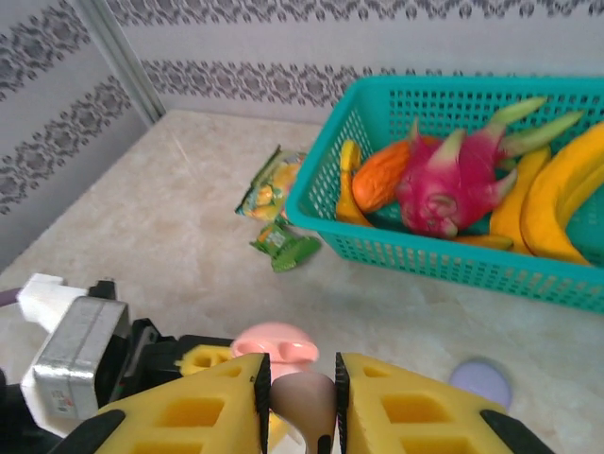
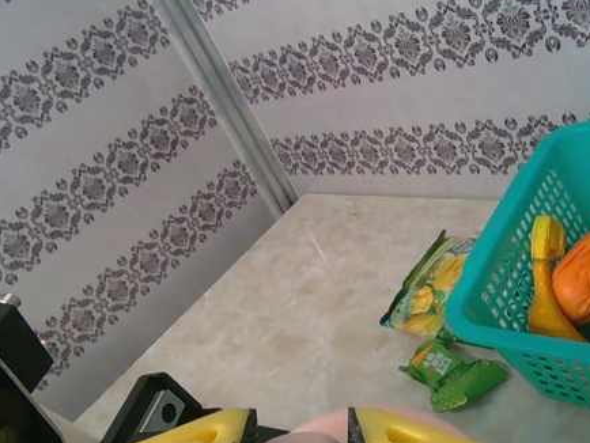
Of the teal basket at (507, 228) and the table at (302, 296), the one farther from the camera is the table.
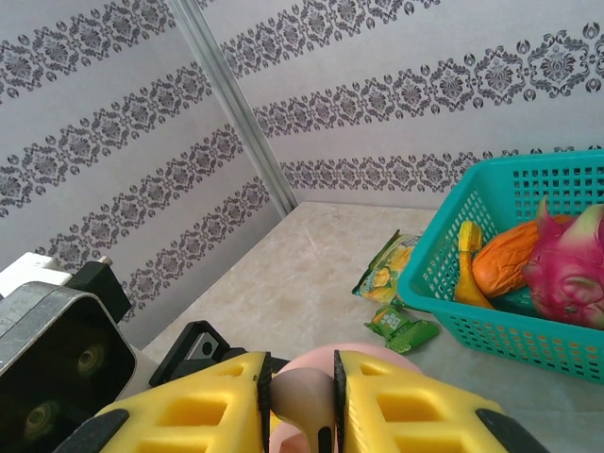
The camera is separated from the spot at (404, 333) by 430 millimeters.
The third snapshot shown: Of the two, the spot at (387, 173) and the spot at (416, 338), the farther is the spot at (387, 173).
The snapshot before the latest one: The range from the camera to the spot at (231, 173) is 859 millimeters.
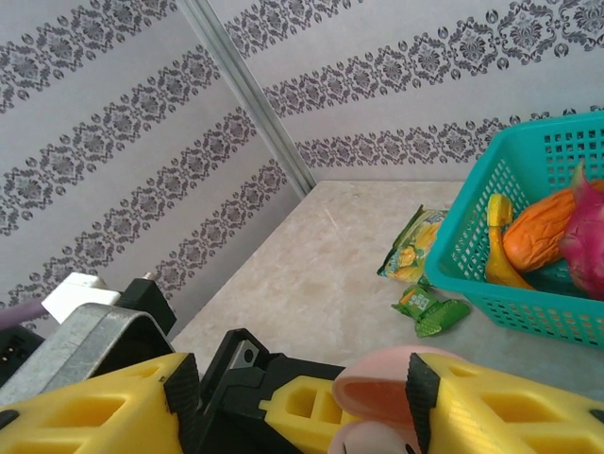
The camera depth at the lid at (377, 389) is 103 millimeters.
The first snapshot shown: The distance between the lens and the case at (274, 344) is 203 millimeters.
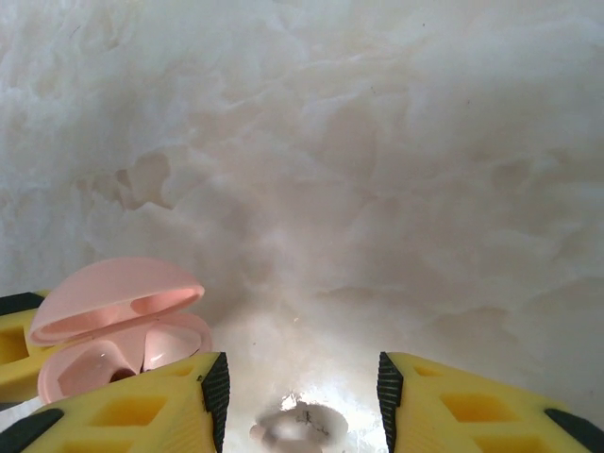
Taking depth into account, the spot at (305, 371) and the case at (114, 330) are 64 millimeters apart.
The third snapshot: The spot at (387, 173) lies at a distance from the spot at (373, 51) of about 208 millimeters.
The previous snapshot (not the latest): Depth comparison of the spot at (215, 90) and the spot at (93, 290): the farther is the spot at (215, 90).
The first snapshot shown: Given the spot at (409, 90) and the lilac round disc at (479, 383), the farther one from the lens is the spot at (409, 90).
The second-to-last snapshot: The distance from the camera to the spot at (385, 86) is 571 millimeters.
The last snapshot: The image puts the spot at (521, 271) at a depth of 98 millimeters.
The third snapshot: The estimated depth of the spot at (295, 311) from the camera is 573 millimeters.
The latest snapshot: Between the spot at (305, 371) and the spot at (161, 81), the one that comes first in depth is the spot at (305, 371).
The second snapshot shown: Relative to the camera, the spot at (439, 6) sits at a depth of 524 millimeters.
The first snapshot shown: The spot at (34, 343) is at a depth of 467 millimeters.
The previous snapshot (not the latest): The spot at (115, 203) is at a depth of 648 millimeters.
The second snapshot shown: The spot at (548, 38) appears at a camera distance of 476 millimeters.
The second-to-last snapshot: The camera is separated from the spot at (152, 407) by 69 millimeters.
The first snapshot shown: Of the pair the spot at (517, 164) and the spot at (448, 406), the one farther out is the spot at (517, 164).
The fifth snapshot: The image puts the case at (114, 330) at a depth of 111 millimeters.
